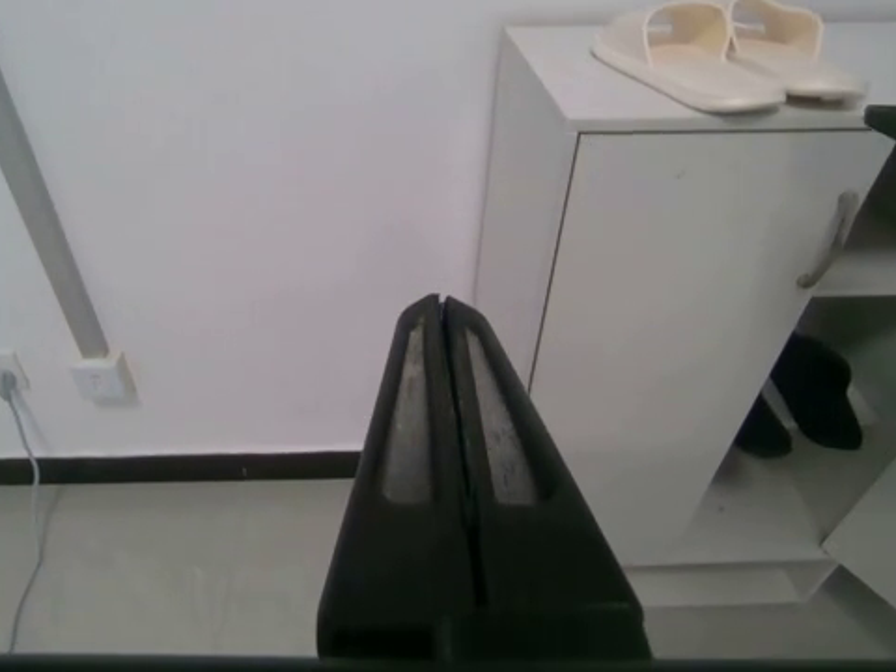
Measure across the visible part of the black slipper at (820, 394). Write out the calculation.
Physical size ≈ 7.2 cm
Edge pixels: (791, 411), (850, 378)
Size in pixels = √((850 − 791)² + (411 − 378)²) = 68 px
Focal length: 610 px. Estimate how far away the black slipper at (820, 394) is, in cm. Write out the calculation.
Distance from the camera = focal length × physical size ÷ size in pixels = 610 × 7.2 ÷ 68 = 64.6 cm
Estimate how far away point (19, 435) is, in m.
0.813
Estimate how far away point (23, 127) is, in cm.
56.8
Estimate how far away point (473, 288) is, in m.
0.702
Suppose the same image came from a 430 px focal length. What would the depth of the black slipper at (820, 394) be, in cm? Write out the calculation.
Distance from the camera = focal length × physical size ÷ size in pixels = 430 × 7.2 ÷ 68 = 45.5 cm
